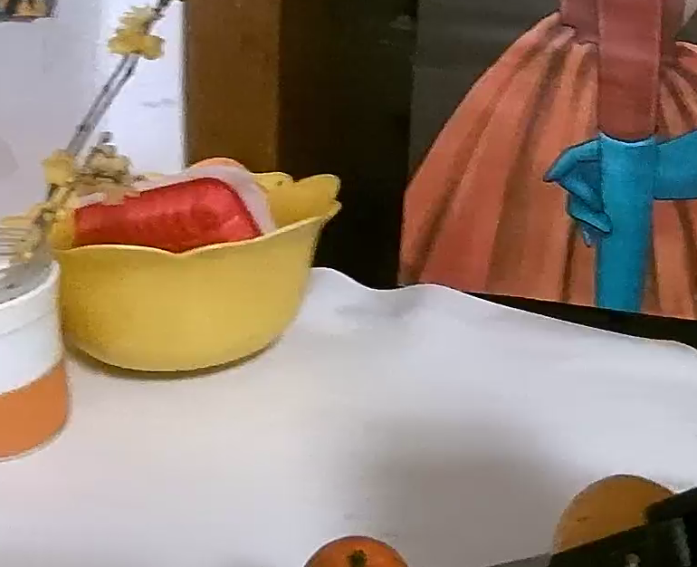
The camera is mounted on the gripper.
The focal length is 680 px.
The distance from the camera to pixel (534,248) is 77.0 cm.
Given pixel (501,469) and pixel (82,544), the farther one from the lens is pixel (501,469).
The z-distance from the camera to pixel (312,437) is 35.1 cm.
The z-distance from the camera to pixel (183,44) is 51.4 cm.
